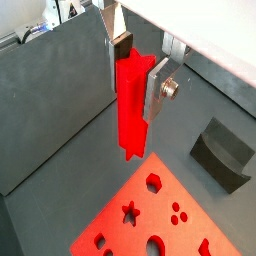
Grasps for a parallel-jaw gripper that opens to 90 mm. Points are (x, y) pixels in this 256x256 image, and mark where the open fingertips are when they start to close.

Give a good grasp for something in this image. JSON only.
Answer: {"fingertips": [[227, 159], [236, 197]]}

